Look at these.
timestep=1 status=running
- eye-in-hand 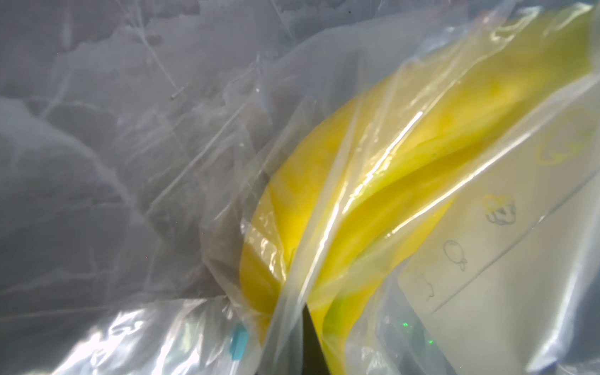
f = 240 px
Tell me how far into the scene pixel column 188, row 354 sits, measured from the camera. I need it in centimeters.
About 11.1 cm.

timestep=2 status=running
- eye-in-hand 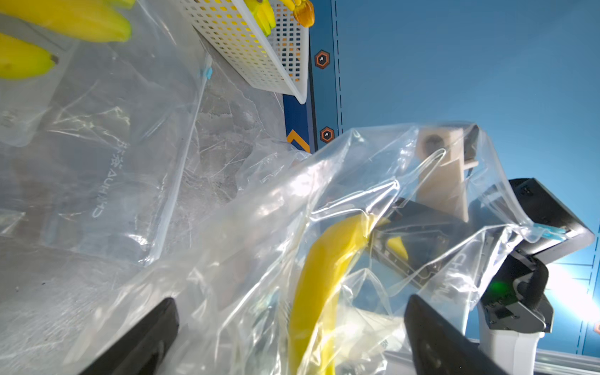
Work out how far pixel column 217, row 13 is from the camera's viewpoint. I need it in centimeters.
About 25.9 cm.

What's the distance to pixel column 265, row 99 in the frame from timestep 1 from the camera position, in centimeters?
About 11.2 cm.

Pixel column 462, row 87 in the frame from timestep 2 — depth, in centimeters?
About 58.4 cm.

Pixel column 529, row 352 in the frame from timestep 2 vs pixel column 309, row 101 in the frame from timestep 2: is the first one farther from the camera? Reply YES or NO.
NO.

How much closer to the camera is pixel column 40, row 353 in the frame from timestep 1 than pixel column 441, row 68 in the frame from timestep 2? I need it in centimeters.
51.1 cm.

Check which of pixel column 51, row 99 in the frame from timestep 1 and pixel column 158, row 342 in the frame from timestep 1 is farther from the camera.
Pixel column 158, row 342 in the frame from timestep 1.

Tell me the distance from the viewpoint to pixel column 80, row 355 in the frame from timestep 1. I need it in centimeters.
About 8.3 cm.

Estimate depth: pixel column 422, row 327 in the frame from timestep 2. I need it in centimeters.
About 8.9 cm.

